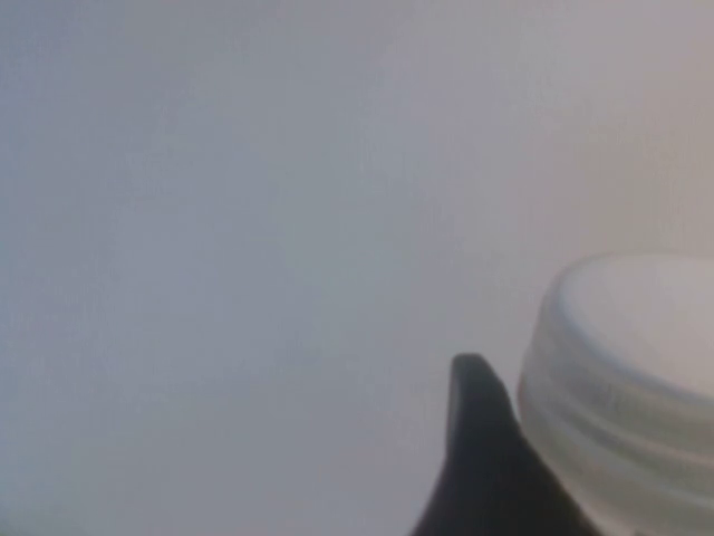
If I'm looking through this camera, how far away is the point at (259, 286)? approximately 49 centimetres
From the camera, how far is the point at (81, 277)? approximately 53 centimetres
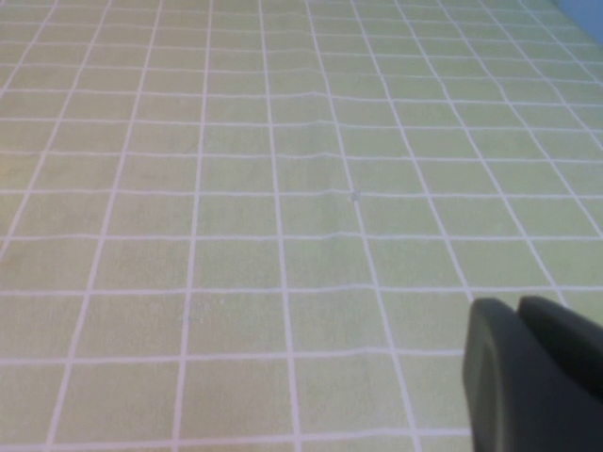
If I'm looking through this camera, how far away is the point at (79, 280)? approximately 33 centimetres
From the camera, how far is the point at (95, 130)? approximately 45 centimetres
